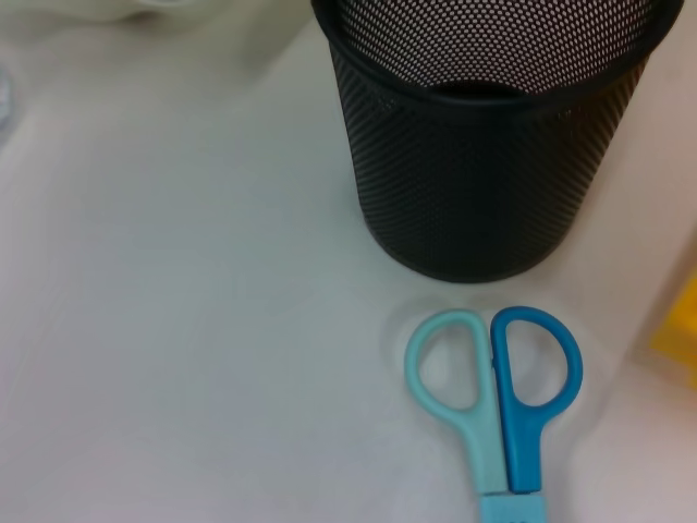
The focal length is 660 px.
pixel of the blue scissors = (496,381)
